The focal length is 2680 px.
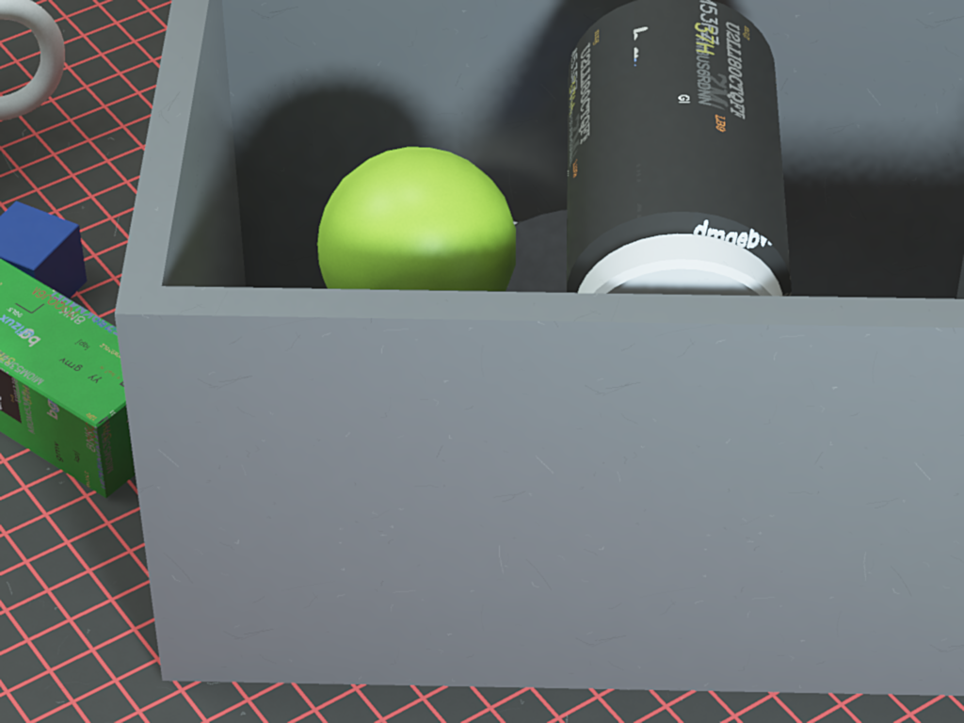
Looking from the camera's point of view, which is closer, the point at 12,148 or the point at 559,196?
the point at 559,196

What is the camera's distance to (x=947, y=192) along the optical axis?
99.6cm

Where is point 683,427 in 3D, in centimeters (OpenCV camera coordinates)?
(6.2, 2.0, 82.0)

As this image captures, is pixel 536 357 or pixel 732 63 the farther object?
pixel 732 63

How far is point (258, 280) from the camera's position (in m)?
1.04

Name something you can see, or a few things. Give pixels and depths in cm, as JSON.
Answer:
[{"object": "cube", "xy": [43, 248], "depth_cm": 102.6}]

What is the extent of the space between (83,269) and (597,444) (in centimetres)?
30.2

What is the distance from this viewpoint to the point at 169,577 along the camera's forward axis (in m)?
0.87

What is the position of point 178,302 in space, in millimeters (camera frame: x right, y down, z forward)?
(-90, -18, 797)

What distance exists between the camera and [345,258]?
859 millimetres

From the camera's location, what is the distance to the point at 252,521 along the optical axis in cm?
85.4

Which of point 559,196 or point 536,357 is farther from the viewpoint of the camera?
point 559,196

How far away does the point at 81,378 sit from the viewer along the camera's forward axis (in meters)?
0.96

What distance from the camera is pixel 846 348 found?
796 millimetres

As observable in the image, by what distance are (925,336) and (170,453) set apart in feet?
0.77

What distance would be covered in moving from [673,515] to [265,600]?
0.14 metres

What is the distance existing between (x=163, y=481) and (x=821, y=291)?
0.31 metres

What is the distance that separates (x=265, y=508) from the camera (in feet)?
2.79
